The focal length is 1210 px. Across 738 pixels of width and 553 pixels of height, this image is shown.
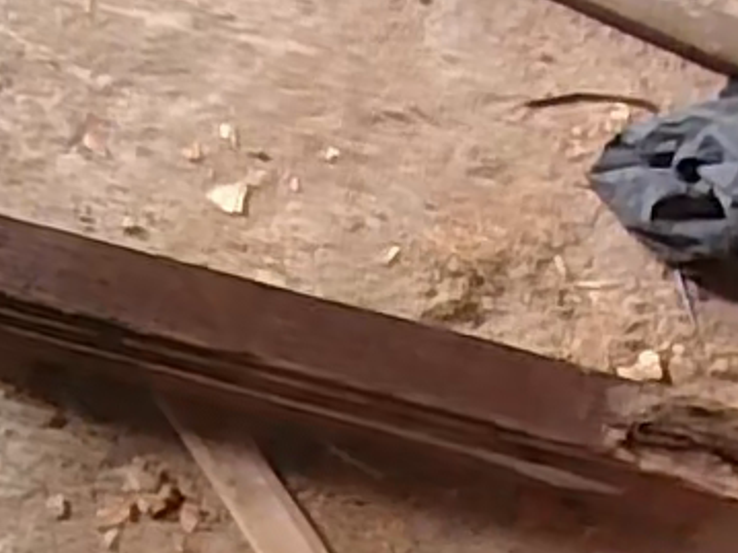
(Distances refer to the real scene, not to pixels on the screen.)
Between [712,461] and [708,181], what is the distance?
0.165 metres

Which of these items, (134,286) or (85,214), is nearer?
(134,286)

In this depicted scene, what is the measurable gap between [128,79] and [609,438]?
1.230ft

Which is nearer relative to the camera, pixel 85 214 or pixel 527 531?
pixel 527 531

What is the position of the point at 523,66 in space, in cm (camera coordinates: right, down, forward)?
(9.6, -13.1, 75.4)

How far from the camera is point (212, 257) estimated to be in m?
0.675

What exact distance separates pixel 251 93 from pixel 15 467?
0.264 metres

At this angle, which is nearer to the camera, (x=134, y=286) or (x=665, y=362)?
(x=134, y=286)

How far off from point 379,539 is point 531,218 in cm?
21.0

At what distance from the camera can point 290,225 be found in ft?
2.245

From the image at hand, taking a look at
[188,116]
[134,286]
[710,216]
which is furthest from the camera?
[188,116]

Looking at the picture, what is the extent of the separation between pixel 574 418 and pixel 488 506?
3.13 inches

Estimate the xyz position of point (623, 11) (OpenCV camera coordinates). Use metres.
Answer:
(0.163, -0.170, 0.771)

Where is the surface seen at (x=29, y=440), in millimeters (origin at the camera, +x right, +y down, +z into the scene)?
(-169, 82, 610)

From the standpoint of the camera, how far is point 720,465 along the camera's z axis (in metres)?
0.545

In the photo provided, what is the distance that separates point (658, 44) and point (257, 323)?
34.8 centimetres

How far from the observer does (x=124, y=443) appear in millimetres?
608

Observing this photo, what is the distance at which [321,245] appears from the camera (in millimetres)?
676

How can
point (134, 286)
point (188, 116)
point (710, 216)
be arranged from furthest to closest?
point (188, 116), point (710, 216), point (134, 286)

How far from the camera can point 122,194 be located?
2.273 feet

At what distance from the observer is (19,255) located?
57.3cm

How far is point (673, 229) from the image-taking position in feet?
2.124

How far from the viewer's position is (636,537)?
1.935 ft
